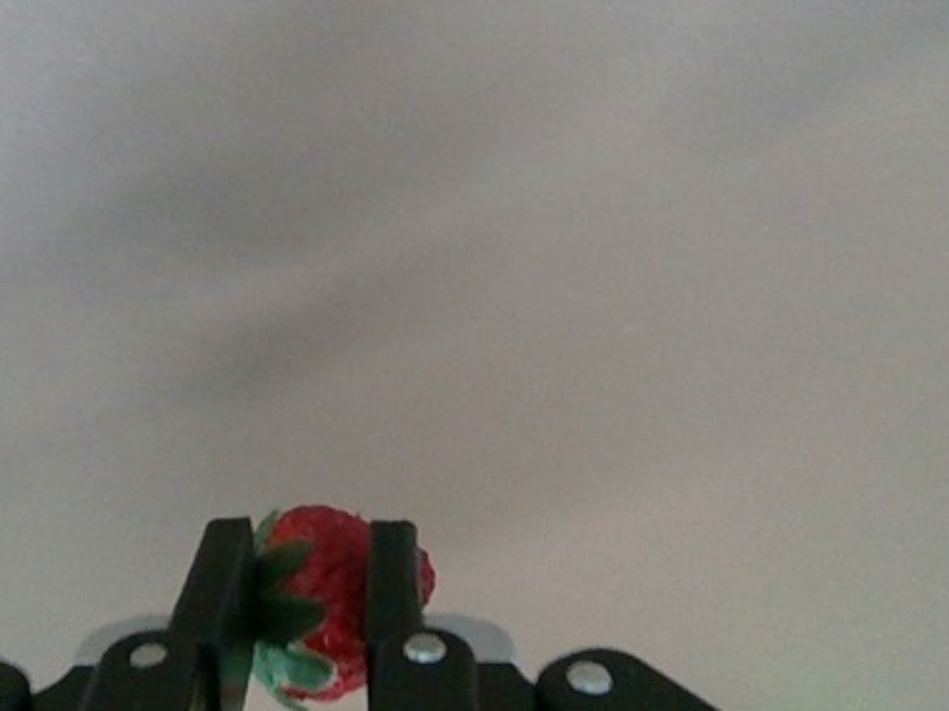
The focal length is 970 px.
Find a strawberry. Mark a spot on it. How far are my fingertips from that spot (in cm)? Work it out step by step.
Where the fingertips would meet: at (310, 569), depth ≈ 16.4 cm
Strawberry: at (309, 544), depth ≈ 17.5 cm
Forward = object depth - fingertip depth = 17.5 - 16.4 = 1.1 cm
Right of the fingertips ≈ -0.1 cm
Down from the fingertips ≈ 0.0 cm
Distance = √(forward² + right² + down²) = √(1.1² + (-0.1)² + 0.0²) = 1.1 cm
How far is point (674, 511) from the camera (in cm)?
36.3
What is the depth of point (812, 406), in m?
0.338
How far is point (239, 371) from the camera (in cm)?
34.2
